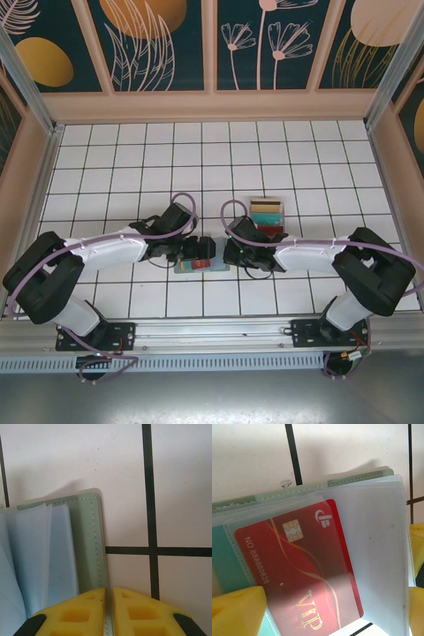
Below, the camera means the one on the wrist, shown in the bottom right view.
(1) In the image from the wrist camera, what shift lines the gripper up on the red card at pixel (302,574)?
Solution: Left 1.8 cm, up 0.9 cm.
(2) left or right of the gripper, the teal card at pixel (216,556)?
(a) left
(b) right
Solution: a
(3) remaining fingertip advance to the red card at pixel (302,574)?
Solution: 0.6 cm.
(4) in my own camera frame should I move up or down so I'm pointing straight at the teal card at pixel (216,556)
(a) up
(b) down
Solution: a
